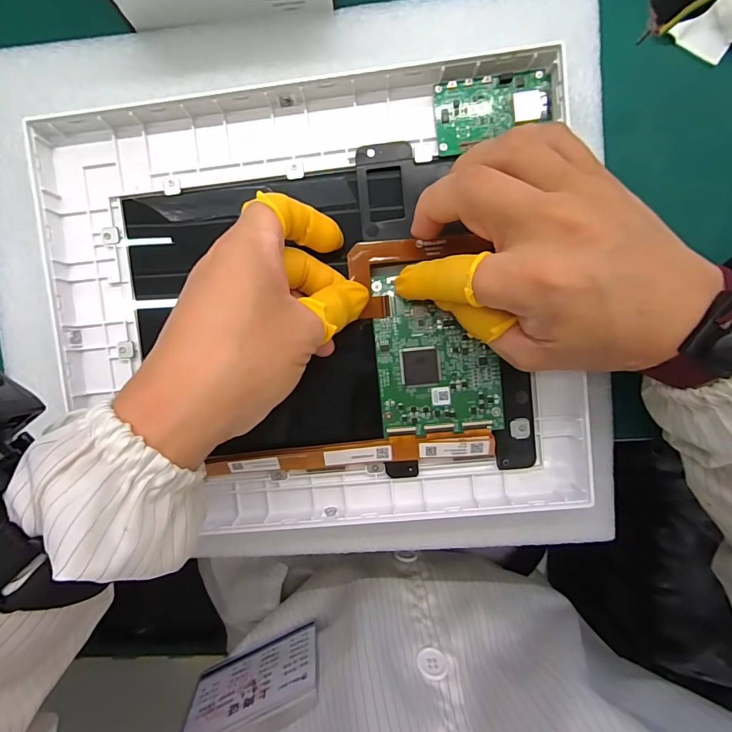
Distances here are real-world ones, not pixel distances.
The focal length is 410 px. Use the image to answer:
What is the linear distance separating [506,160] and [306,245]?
105 millimetres

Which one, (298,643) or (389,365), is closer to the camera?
(389,365)

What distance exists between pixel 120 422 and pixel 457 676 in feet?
0.85

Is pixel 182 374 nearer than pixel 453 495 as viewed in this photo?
Yes

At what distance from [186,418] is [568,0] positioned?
11.79 inches

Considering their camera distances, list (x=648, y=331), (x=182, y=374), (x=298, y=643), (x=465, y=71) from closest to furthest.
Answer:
(x=182, y=374), (x=648, y=331), (x=465, y=71), (x=298, y=643)

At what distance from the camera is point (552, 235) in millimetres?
168

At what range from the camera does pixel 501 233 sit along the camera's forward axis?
18.1 cm

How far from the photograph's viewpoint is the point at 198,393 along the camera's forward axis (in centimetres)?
15.3

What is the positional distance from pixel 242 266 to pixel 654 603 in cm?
81.0

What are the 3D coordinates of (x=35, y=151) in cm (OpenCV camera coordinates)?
(-19.4, -12.5, 23.5)

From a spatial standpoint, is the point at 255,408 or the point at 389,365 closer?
the point at 255,408

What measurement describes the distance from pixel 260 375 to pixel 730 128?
31.3cm

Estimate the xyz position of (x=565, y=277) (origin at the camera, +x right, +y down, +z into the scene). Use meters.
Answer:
(0.077, -0.034, 0.164)

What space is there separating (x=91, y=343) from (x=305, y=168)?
6.97 inches

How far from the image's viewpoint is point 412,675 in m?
0.25

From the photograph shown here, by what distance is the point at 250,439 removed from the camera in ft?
0.98

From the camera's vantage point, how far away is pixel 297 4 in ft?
0.77

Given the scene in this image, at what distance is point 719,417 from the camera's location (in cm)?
19.3

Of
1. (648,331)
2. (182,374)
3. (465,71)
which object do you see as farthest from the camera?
(465,71)

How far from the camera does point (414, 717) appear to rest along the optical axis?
23.5 centimetres

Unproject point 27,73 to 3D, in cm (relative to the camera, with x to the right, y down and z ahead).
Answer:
(-20.8, -18.0, 24.7)

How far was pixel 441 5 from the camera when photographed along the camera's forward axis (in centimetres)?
24.1
